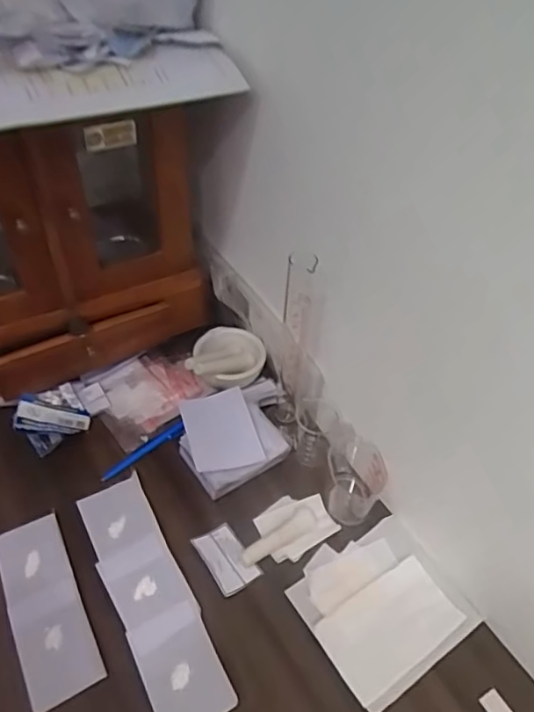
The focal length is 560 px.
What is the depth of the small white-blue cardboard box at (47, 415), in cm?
66.0
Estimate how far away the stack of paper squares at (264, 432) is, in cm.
70.5
